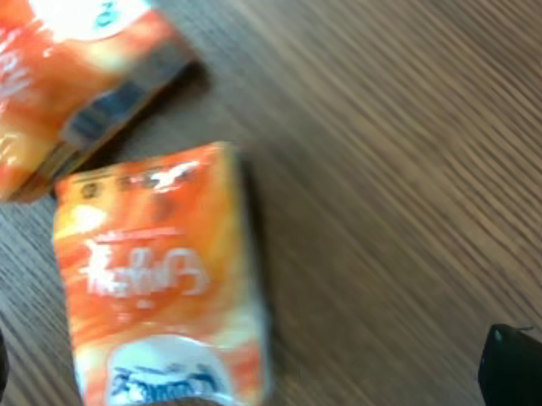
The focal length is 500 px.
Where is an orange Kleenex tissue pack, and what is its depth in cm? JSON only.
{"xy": [151, 237], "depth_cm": 12.4}
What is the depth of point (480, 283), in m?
0.147
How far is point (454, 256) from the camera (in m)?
0.148
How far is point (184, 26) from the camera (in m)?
0.161
